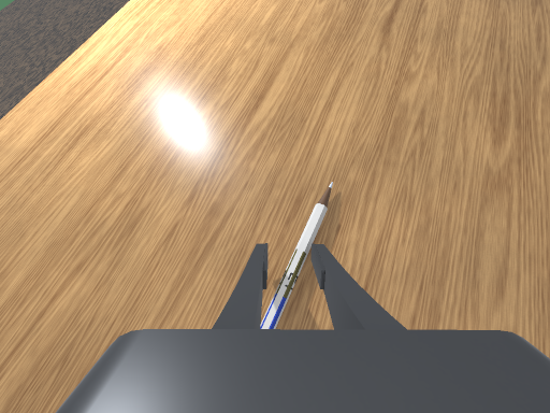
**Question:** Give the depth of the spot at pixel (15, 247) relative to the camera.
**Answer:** The spot at pixel (15, 247) sits about 18.9 cm away.

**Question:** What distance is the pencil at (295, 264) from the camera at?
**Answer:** Looks like 14.0 cm.

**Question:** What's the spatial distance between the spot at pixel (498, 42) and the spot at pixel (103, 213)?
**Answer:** The distance is about 36.8 cm.

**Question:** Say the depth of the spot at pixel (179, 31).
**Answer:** It's roughly 29.8 cm from the lens.

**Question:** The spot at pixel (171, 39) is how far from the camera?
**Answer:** Estimated at 29.3 cm.

